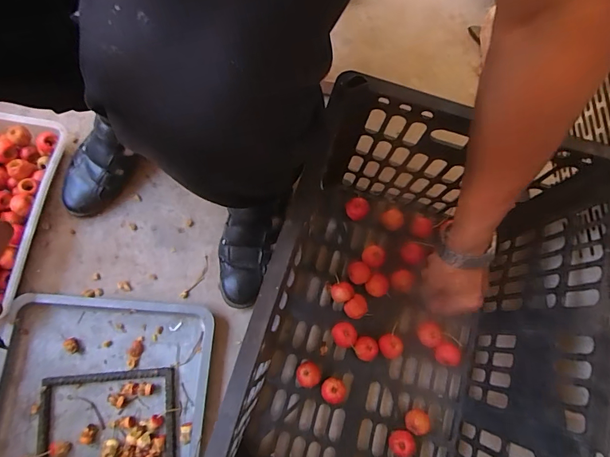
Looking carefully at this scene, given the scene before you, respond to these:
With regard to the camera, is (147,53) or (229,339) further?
(229,339)

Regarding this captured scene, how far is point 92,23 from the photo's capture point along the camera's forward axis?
165 mm

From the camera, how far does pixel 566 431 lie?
1.217 ft

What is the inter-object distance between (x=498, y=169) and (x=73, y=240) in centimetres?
60.8

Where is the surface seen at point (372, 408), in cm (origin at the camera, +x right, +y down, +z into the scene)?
(9.7, 26.0, 55.9)

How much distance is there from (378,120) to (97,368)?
20.68 inches

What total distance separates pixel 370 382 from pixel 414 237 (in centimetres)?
22.7

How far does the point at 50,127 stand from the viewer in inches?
23.85

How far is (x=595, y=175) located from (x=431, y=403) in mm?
360

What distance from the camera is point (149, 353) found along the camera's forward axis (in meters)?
0.571

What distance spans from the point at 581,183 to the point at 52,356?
2.369ft

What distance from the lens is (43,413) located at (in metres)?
0.530

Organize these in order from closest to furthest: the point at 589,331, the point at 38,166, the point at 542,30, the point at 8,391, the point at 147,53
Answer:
1. the point at 147,53
2. the point at 542,30
3. the point at 589,331
4. the point at 8,391
5. the point at 38,166

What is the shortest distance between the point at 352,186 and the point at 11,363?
573mm

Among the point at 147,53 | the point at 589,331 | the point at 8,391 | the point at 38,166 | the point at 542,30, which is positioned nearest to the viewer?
the point at 147,53

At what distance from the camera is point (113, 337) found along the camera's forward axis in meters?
0.573

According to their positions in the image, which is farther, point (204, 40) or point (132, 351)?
point (132, 351)

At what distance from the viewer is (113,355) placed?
567 mm

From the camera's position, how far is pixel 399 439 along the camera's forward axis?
52.4cm

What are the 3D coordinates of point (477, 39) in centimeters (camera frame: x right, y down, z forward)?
(32.5, -35.8, 74.6)

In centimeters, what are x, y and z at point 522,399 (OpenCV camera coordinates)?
(23.8, 18.8, 43.4)

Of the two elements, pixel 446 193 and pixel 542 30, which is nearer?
pixel 542 30

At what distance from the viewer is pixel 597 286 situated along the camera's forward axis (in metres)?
0.393
